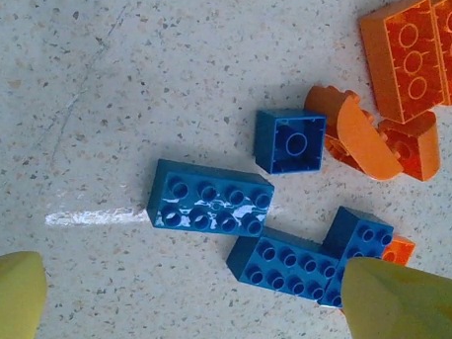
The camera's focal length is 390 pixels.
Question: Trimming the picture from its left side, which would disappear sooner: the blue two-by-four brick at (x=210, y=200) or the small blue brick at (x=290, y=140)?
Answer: the blue two-by-four brick

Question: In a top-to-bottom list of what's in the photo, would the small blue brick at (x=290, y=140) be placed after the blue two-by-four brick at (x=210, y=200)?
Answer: no

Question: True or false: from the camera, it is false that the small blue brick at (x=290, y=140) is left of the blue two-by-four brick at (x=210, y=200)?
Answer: true

